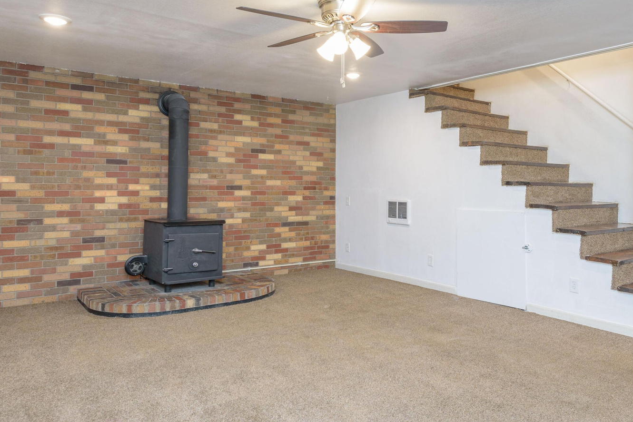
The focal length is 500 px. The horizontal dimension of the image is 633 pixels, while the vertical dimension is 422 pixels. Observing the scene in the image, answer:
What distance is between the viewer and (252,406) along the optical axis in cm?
259

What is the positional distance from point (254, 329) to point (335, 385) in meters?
1.26

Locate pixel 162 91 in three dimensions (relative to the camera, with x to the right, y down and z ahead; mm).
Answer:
(-1604, -1267, 5386)

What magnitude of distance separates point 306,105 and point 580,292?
3893 millimetres

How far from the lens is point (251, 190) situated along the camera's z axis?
597 centimetres

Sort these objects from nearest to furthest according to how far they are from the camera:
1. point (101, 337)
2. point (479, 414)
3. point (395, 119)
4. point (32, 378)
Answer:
point (479, 414), point (32, 378), point (101, 337), point (395, 119)

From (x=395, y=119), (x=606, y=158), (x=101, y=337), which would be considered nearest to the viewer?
(x=101, y=337)

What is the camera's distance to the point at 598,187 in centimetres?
466

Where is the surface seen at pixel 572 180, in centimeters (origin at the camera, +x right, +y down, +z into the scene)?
(267, -32, 491)

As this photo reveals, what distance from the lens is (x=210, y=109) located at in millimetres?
5674

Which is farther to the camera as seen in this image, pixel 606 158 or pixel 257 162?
pixel 257 162

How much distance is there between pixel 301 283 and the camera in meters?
5.63

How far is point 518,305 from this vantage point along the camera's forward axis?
4.29 m

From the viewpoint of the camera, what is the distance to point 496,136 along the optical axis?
5101 mm

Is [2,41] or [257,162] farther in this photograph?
[257,162]

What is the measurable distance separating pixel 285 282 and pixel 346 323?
1765mm

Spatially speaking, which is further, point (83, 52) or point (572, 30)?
point (83, 52)

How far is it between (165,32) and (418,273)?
345 centimetres

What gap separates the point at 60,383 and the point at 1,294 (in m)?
2.30

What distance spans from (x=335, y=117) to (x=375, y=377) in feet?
14.0

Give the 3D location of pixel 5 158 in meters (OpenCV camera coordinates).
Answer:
(-2.75, -0.48, 4.77)

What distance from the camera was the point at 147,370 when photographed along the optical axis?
314 centimetres

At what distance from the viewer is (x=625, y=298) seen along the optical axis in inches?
137
